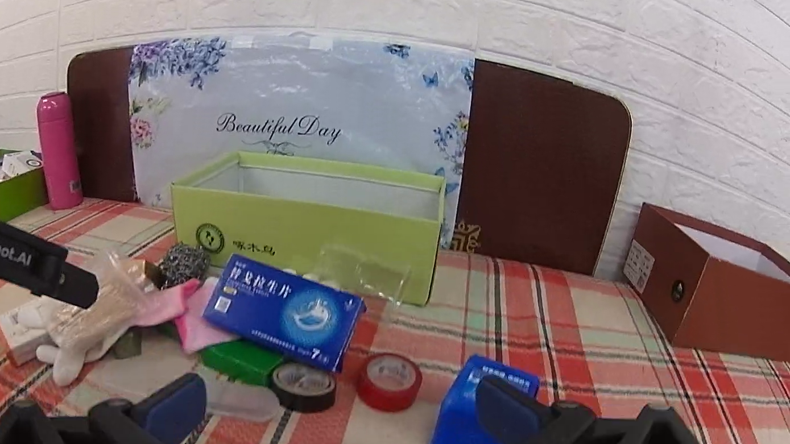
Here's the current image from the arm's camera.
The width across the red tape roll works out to 44 mm.
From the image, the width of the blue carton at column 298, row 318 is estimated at 57 mm.
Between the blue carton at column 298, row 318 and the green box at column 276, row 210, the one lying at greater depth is the green box.
